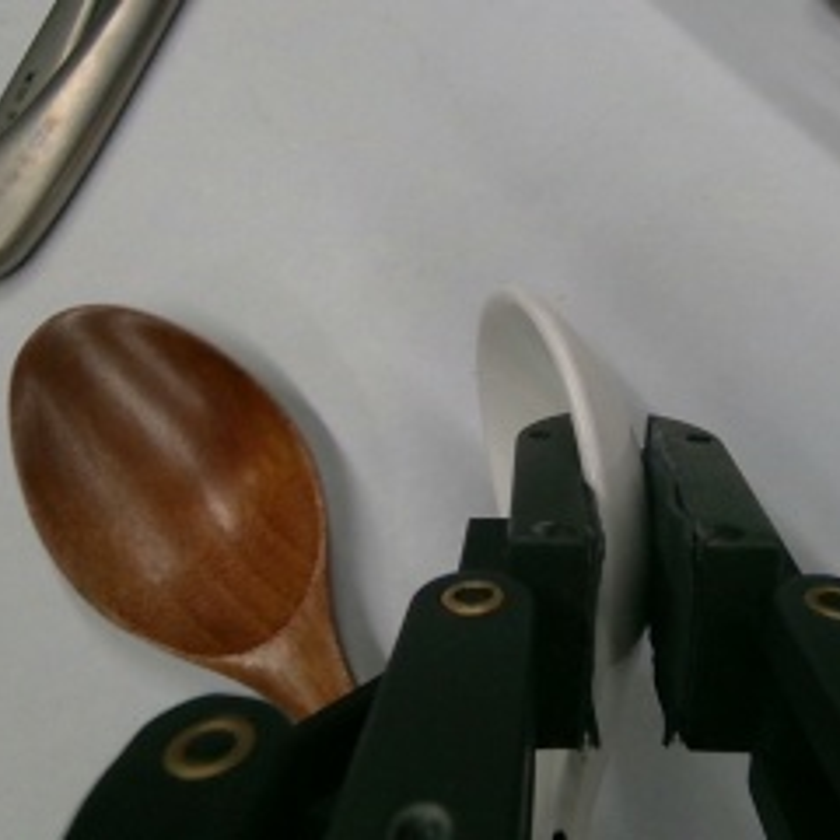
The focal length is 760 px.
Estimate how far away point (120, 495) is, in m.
0.119
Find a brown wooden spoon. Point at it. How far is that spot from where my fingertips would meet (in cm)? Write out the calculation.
Where the fingertips would meet: at (594, 464), depth: about 11.2 cm
Brown wooden spoon: at (159, 477), depth: about 12.0 cm
Forward = object depth - fingertip depth = 12.0 - 11.2 = 0.8 cm
Right of the fingertips: about -6.8 cm
Down from the fingertips: about 0.3 cm
Straight-line distance = sqrt(forward^2 + right^2 + down^2) = sqrt(0.8^2 + (-6.8)^2 + 0.3^2) = 6.9 cm
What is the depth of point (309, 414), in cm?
13.8
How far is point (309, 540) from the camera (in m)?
0.120
